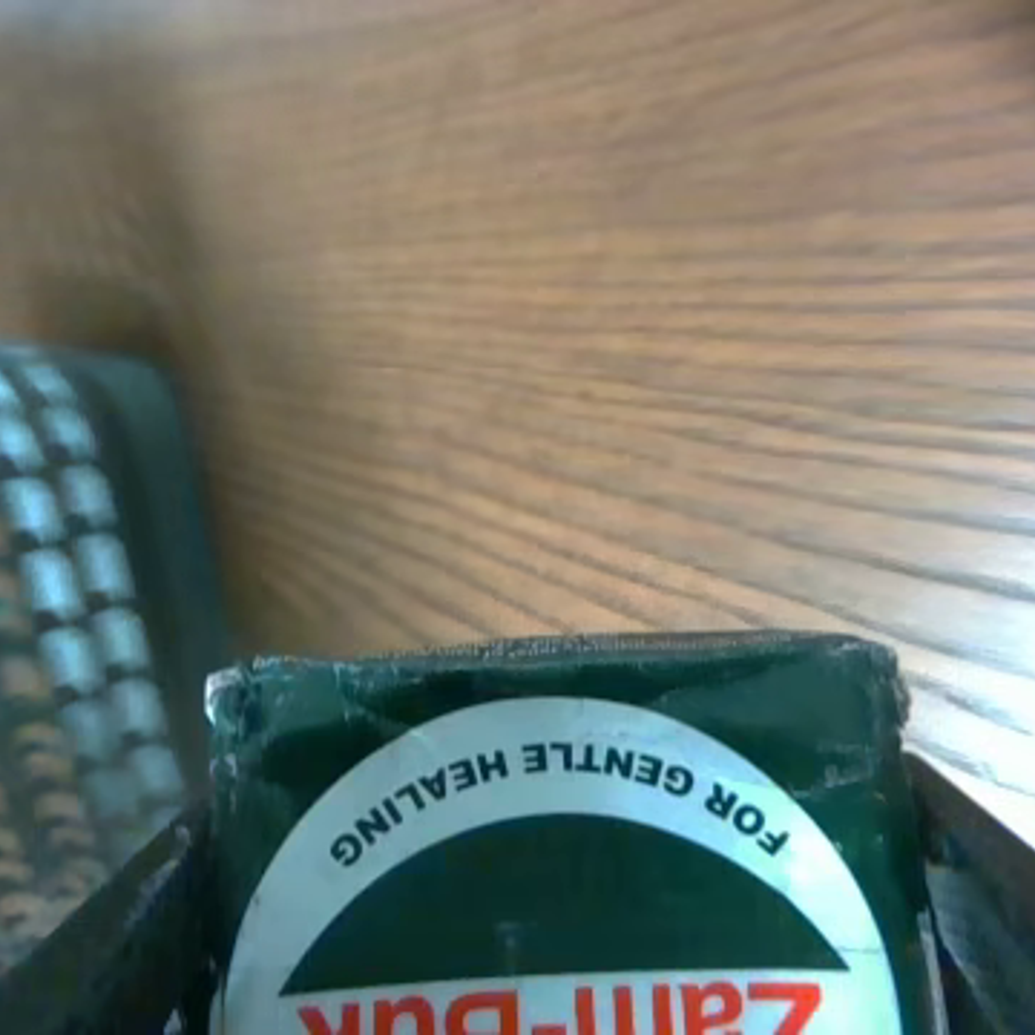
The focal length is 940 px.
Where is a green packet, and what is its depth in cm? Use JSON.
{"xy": [573, 832], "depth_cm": 7.1}
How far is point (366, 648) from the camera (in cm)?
36.0
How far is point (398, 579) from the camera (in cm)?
32.9
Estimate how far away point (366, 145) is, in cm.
27.2
